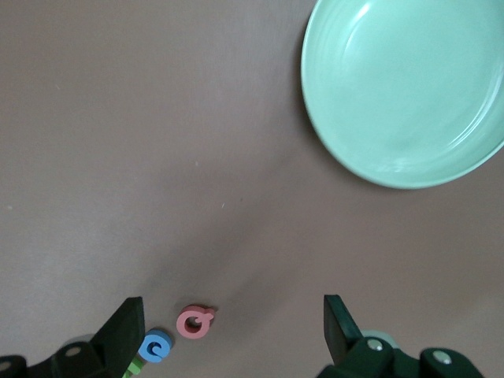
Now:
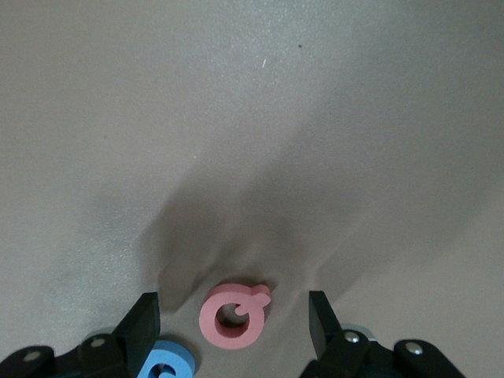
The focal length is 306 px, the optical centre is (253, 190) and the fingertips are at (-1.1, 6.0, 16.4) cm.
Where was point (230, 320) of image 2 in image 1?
[192, 324]
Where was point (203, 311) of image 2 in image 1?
[179, 318]
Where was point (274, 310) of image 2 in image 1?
[215, 322]
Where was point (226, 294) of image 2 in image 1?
[191, 311]
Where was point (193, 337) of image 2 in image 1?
[172, 330]
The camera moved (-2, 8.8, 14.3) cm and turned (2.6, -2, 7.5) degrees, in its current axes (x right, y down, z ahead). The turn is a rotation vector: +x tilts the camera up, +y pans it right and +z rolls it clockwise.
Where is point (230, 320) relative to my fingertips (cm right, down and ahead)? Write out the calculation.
In image 1: (192, 324)
Lens distortion: small, but the parallax is too slight for a reliable depth
Depth by eye: about 16.1 cm
Right of the camera = (x - centre x) * depth / focal length = (230 - 253) * 16.1 / 306 = -1.2 cm
Down from the camera = (y - centre y) * depth / focal length = (320 - 190) * 16.1 / 306 = 6.8 cm
From the fingertips = (right, down, depth) - fingertips = (-1.2, 6.8, 16.1) - (-1.1, 6.0, 16.4) = (-0.1, 0.8, -0.3) cm
Between the fingers? yes
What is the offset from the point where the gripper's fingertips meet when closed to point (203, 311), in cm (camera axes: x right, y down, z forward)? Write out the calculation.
In image 1: (179, 318)
Lens distortion: small, but the parallax is too slight for a reliable depth
Depth by eye: about 15.3 cm
Right of the camera = (x - centre x) * depth / focal length = (203 - 253) * 15.3 / 306 = -2.5 cm
Down from the camera = (y - centre y) * depth / focal length = (311 - 190) * 15.3 / 306 = 6.1 cm
From the fingertips = (right, down, depth) - fingertips = (-2.5, 6.1, 15.3) - (-1.1, 6.0, 16.4) = (-1.4, 0.1, -1.1) cm
Between the fingers? yes
